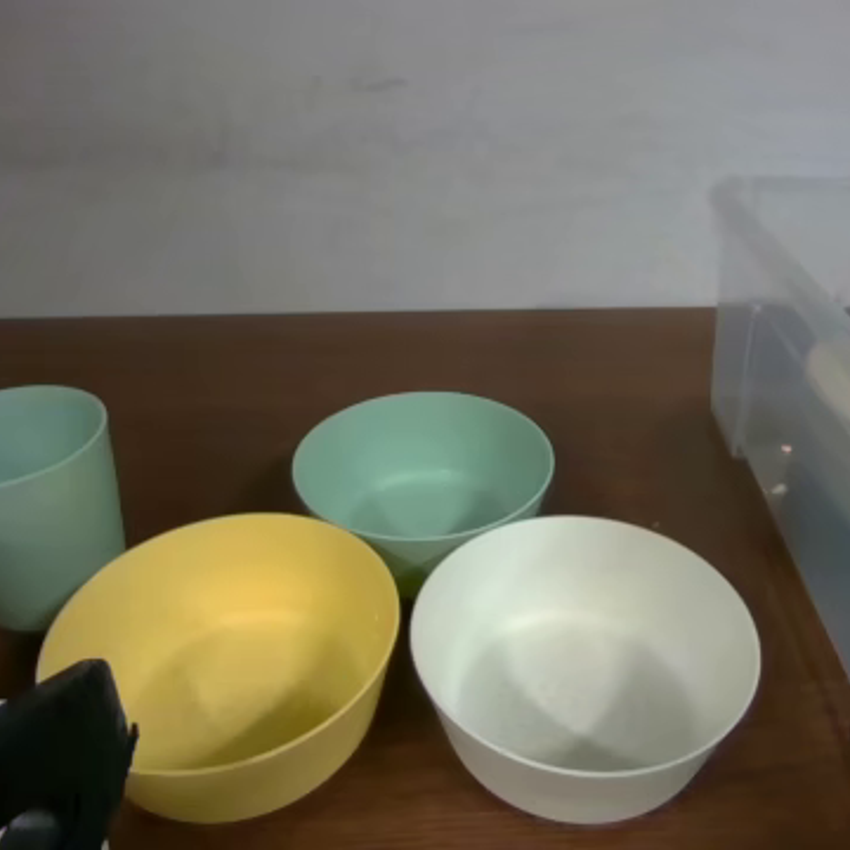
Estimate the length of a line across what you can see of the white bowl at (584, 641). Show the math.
Physical span ≈ 11.6 cm
Edge pixels: (478, 777), (673, 541)
Span in the image = √((673 − 478)² + (777 − 541)²) = 306 px
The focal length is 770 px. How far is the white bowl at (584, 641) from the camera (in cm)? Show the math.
Distance from the camera = focal length × physical span / span in the image = 770 × 11.6 / 306 = 29.2 cm
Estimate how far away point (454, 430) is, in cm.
40.9
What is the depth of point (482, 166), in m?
0.566
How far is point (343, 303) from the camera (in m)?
0.615
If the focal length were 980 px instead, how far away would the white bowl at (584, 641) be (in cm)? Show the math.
Distance from the camera = focal length × physical span / span in the image = 980 × 11.6 / 306 = 37.2 cm
